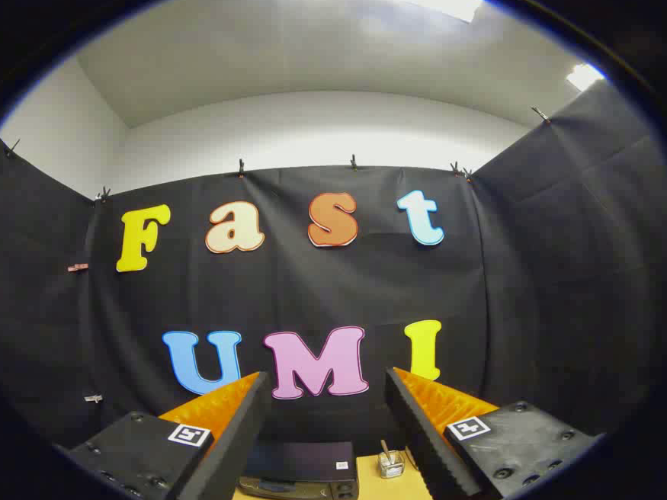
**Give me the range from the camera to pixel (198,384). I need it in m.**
0.666 metres

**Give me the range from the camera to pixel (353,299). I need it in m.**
0.816 metres

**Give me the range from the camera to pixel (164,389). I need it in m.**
0.629 metres

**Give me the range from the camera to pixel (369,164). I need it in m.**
1.064 metres

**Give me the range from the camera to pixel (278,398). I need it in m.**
0.679 metres

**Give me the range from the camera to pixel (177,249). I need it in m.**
0.794 metres

